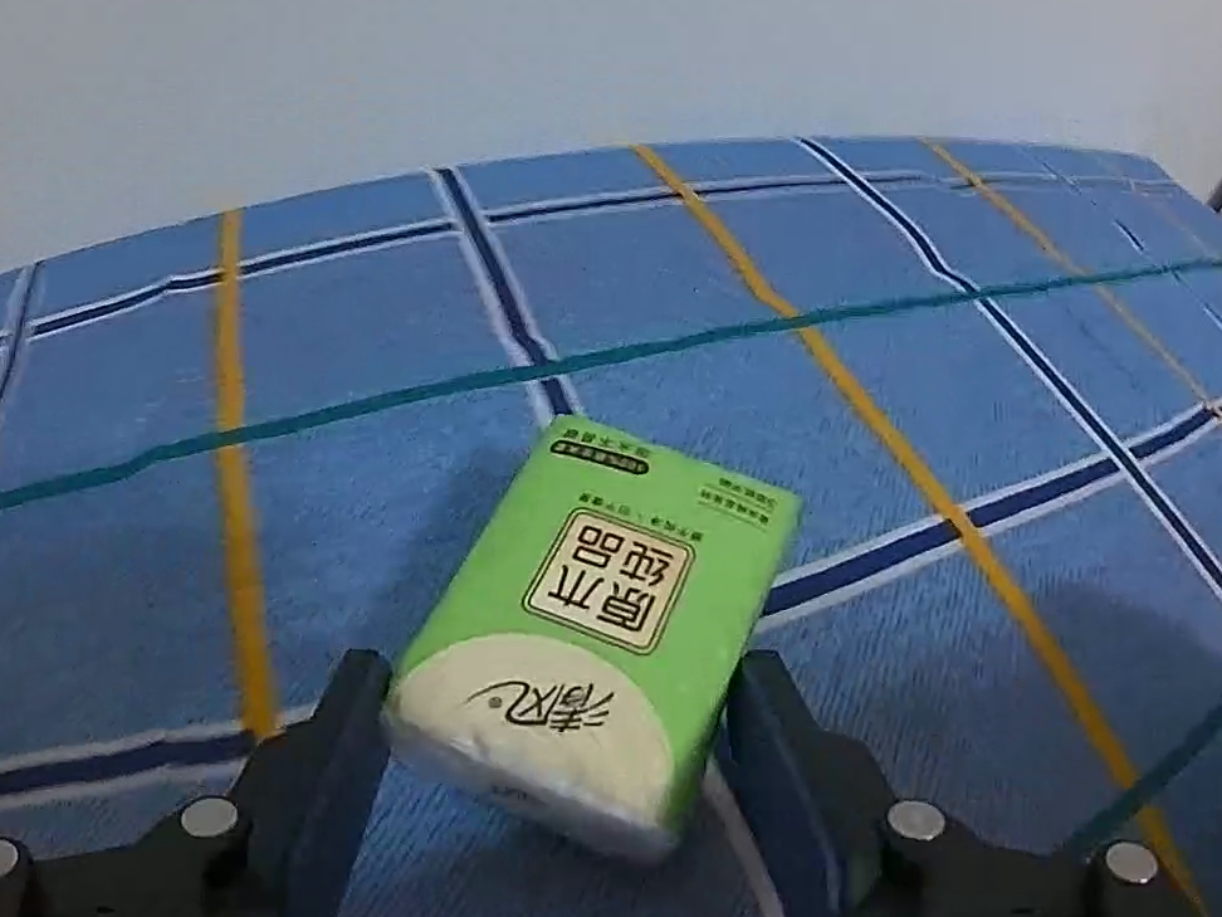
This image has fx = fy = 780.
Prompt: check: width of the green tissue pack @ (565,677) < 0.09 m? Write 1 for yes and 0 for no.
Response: 1

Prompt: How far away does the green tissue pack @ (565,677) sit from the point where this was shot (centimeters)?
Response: 11.0

